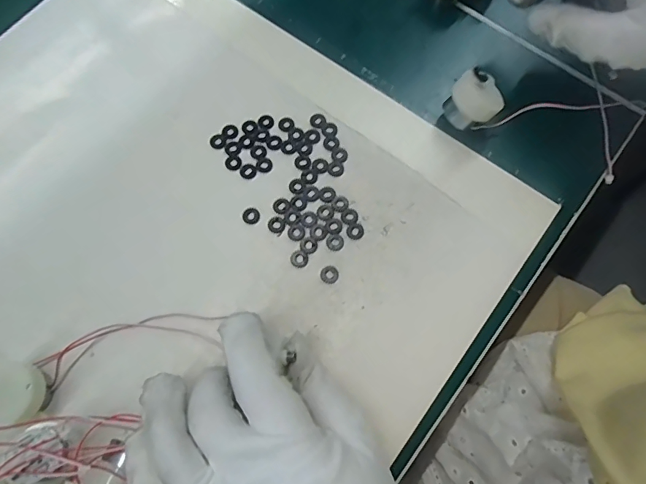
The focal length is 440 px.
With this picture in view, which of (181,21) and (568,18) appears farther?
(181,21)

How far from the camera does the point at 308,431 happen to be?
0.197 metres

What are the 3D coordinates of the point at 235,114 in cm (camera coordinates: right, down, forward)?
(-5.8, -8.6, 29.7)

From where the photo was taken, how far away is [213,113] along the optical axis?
299 millimetres

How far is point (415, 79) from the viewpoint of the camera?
0.997ft

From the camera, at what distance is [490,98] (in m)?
0.268

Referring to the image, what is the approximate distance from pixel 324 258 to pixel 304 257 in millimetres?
12

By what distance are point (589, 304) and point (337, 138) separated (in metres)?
0.289

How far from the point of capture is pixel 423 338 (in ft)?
0.831

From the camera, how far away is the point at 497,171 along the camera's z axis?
0.925ft

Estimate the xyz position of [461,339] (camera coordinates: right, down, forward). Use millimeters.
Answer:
(80, 56, 252)

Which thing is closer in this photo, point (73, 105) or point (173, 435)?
point (173, 435)

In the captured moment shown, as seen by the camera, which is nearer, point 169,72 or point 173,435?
point 173,435

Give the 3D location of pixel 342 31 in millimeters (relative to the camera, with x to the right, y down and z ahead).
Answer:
(14, -152, 319)

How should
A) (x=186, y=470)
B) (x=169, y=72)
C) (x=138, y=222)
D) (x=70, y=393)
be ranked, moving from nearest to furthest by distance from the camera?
(x=186, y=470) → (x=70, y=393) → (x=138, y=222) → (x=169, y=72)

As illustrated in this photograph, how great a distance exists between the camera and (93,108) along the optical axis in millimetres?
303

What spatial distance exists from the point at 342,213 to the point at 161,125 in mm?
136

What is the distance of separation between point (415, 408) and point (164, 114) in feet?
0.802

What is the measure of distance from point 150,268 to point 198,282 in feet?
0.101

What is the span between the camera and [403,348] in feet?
0.825

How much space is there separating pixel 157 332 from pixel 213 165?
0.358 ft

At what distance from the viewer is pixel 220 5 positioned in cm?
32.2

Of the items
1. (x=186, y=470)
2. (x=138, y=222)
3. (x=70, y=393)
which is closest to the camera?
(x=186, y=470)
